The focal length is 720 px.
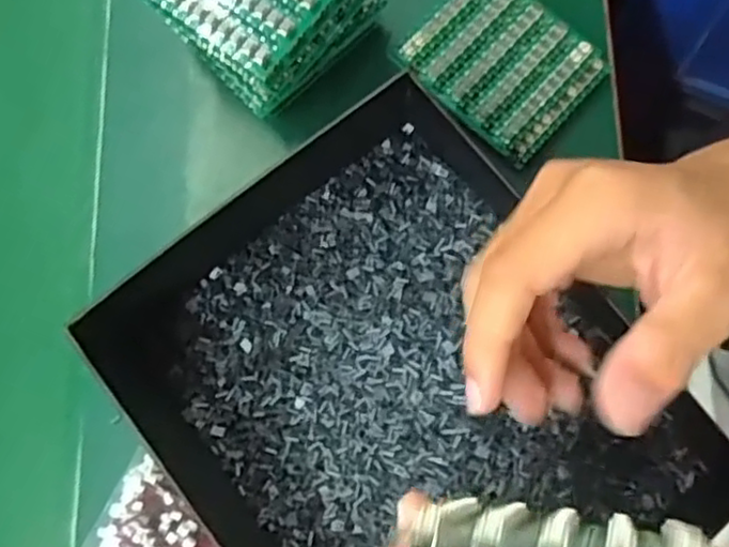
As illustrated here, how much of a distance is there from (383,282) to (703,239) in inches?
6.55

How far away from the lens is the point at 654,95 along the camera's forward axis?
79.1 cm

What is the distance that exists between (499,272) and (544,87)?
0.684 ft

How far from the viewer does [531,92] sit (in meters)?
0.385

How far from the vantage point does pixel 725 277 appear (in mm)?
211

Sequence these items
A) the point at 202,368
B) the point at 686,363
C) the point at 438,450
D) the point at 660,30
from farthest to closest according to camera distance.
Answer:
the point at 660,30
the point at 202,368
the point at 438,450
the point at 686,363

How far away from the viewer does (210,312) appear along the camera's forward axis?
0.363 m

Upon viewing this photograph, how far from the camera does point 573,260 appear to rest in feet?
0.685

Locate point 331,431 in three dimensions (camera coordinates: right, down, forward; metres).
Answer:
(-0.013, 0.070, 0.340)

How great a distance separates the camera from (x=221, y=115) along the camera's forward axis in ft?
1.375

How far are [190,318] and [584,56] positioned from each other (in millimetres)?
249

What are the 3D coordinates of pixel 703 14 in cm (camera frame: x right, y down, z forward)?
(33.3, -25.4, 64.9)

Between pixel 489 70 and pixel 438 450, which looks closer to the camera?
pixel 438 450

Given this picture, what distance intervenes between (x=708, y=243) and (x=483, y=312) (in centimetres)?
7.4

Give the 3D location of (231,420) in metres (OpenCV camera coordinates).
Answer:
(-0.060, 0.067, 0.354)

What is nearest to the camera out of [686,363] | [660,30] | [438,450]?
[686,363]

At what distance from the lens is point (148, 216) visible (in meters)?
0.424

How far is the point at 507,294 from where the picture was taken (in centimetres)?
21.1

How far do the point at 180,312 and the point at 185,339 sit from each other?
14 mm

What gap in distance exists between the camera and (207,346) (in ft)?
1.185

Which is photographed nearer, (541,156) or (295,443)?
(295,443)

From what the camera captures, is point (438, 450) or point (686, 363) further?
point (438, 450)
